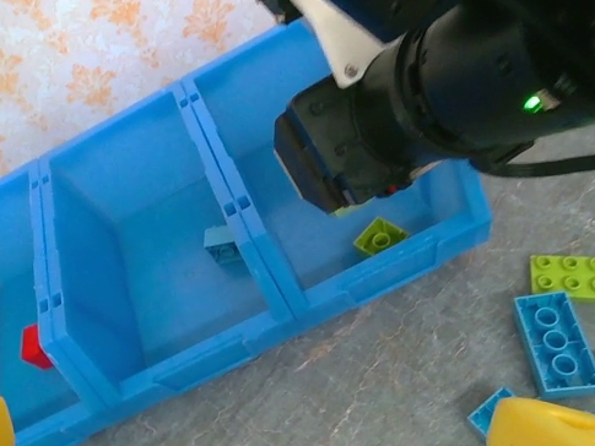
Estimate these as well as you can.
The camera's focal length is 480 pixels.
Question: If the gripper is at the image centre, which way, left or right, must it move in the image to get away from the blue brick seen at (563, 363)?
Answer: Left.

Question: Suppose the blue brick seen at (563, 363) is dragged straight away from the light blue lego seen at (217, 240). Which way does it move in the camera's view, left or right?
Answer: Right.

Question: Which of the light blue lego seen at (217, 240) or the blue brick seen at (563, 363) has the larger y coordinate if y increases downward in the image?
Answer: The blue brick.

